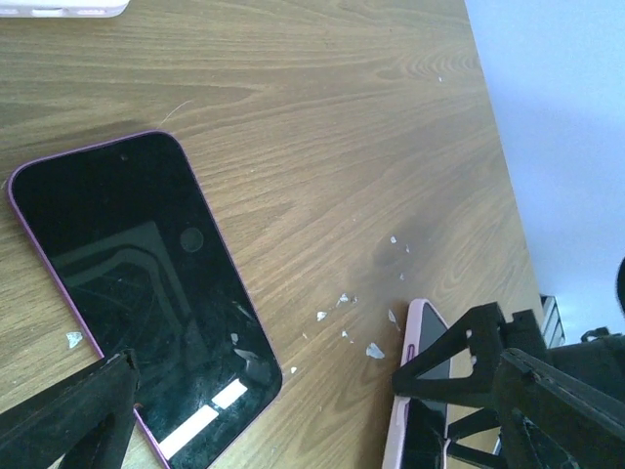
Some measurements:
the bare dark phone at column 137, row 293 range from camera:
158 mm.
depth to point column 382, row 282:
297 mm.
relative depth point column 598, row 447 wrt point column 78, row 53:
-99 mm.
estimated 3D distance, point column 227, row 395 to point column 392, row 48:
328 mm.
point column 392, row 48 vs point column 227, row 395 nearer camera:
Point column 227, row 395.
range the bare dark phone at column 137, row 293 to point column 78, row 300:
22 mm.
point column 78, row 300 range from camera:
143 mm.
